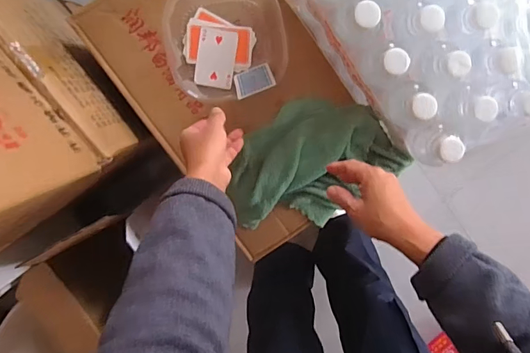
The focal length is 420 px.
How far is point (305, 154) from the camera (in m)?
0.632
